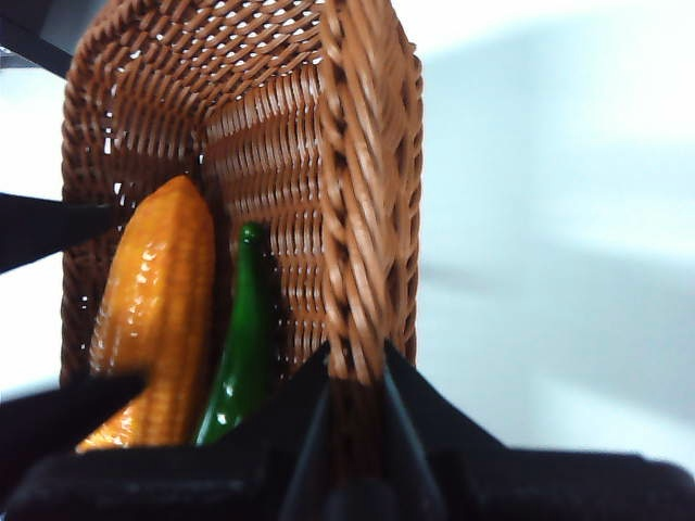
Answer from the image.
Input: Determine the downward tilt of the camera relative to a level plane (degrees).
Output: ~57°
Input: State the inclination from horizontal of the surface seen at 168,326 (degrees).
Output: ~59°
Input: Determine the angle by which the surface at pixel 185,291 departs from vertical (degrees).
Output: ~11°
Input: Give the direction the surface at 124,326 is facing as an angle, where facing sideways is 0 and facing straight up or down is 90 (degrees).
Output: ~73°
